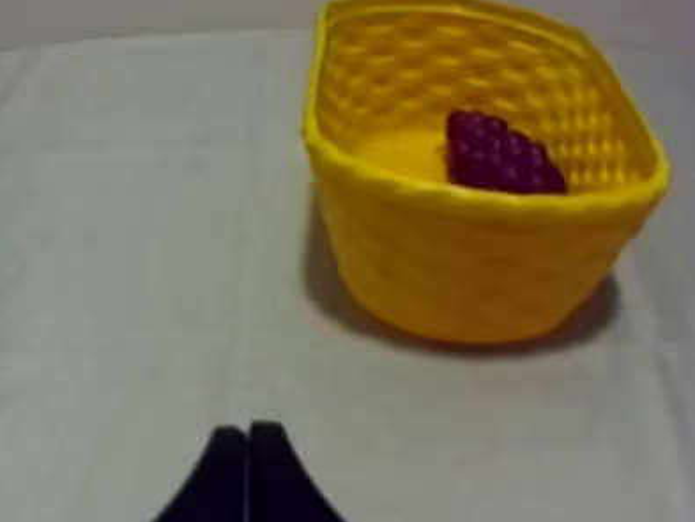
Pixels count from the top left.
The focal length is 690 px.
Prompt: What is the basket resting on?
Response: The basket is resting on a pale cloth.

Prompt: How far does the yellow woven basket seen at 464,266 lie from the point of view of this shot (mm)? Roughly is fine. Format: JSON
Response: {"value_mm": 298}

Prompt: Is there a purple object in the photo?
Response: Yes, there is a bumpy purple object that looks like a bunch of grapes.

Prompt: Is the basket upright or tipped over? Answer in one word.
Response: Upright

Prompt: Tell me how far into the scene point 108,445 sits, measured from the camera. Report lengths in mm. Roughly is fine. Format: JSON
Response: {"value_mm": 293}

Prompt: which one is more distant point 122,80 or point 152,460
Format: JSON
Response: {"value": "point 122,80"}

